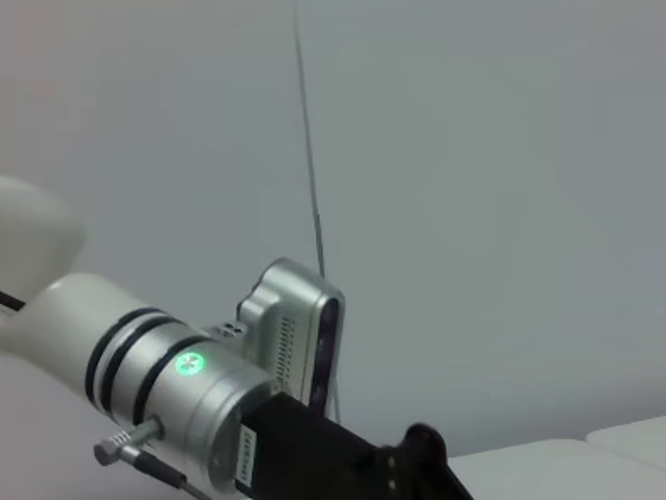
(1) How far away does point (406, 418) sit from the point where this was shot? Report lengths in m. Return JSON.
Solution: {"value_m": 0.964}
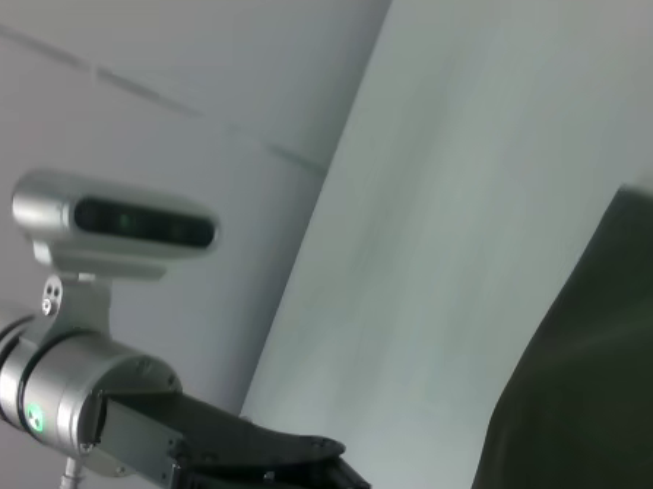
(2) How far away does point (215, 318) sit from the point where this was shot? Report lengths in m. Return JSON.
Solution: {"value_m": 0.937}
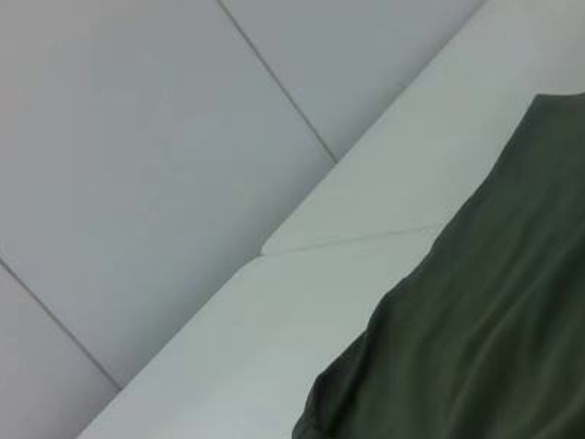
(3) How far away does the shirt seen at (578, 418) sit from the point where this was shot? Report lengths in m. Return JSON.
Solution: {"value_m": 0.422}
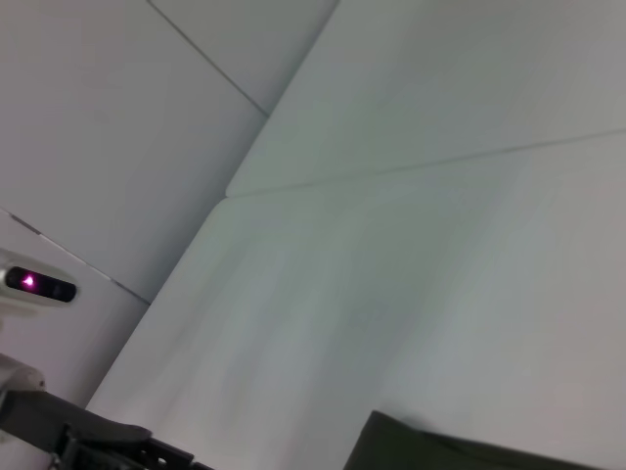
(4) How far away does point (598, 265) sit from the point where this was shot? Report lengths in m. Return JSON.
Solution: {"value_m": 0.395}
